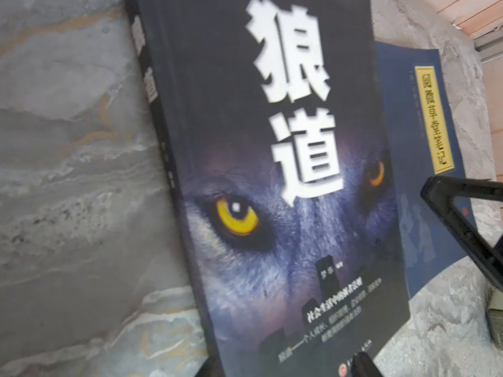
(1) Suppose you drive the end effector forward by 3 centimetres. Would you still come up short of the flat black wolf book at (283,206)?
Solution: yes
(2) Teleop check: in the wrist view, should I jog up or down to line up with the flat black wolf book at (283,206), and how far? [cm] Reply in plain English.
Solution: In the gripper frame, the vertical correction needed to align with the flat black wolf book at (283,206) is 2.4 centimetres up.
